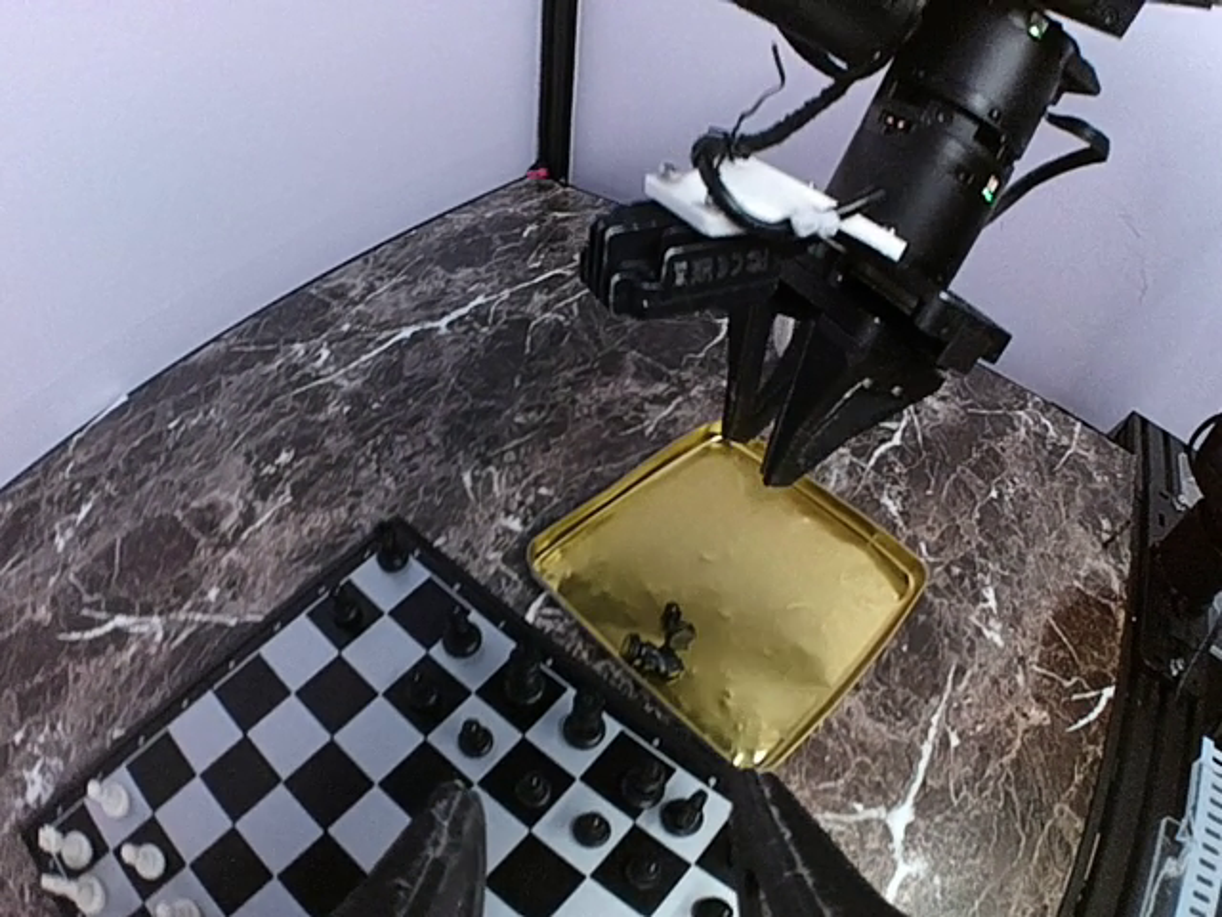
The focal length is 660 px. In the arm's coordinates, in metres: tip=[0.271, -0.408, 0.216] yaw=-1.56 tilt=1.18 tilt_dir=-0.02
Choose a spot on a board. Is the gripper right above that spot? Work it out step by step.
Board: at (277, 778)
Spot straight below the gripper: (577, 909)
Offset right in the picture ≈ -0.138 m
Offset up in the picture ≈ 0.044 m
Picture right, in the arm's axes = (cos(yaw), sin(yaw)) = (cos(-1.56), sin(-1.56)) = (0.011, -1.000)
Picture up, in the arm's axes = (-sin(yaw), cos(yaw)) = (1.000, 0.011)
Move = offset right × picture right + offset up × picture up = -0.138 × (0.011, -1.000) + 0.044 × (1.000, 0.011) = (0.042, 0.138) m
New position = tip + move = (0.271, -0.408) + (0.042, 0.138) = (0.313, -0.270) m
Distance to move = √(0.042² + 0.138²) = 0.144 m
Lined up (within 0.02 m)? 0.144 ≥ 0.02, so no
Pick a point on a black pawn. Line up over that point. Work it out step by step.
Black pawn: at (583, 726)
Spot straight below the gripper: (577, 909)
Offset right in the picture ≈ 0.001 m
Offset up in the picture ≈ 0.081 m
Picture right, in the arm's axes = (cos(yaw), sin(yaw)) = (cos(-1.56), sin(-1.56)) = (0.011, -1.000)
Picture up, in the arm's axes = (-sin(yaw), cos(yaw)) = (1.000, 0.011)
Move = offset right × picture right + offset up × picture up = 0.001 × (0.011, -1.000) + 0.081 × (1.000, 0.011) = (0.081, 0.000) m
New position = tip + move = (0.271, -0.408) + (0.081, 0.000) = (0.352, -0.408) m
Distance to move = √(0.081² + 0.000²) = 0.081 m
Already lined up (within 0.02 m)? 0.081 ≥ 0.02, so no
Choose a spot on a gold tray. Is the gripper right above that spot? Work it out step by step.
Gold tray: at (795, 591)
Spot straight below the gripper: (577, 909)
Offset right in the picture ≈ 0.121 m
Offset up in the picture ≈ 0.166 m
Picture right, in the arm's axes = (cos(yaw), sin(yaw)) = (cos(-1.56), sin(-1.56)) = (0.011, -1.000)
Picture up, in the arm's axes = (-sin(yaw), cos(yaw)) = (1.000, 0.011)
Move = offset right × picture right + offset up × picture up = 0.121 × (0.011, -1.000) + 0.166 × (1.000, 0.011) = (0.167, -0.119) m
New position = tip + move = (0.271, -0.408) + (0.167, -0.119) = (0.438, -0.527) m
Distance to move = √(0.167² + (-0.119)²) = 0.205 m
Lined up (within 0.02 m)? 0.205 ≥ 0.02, so no
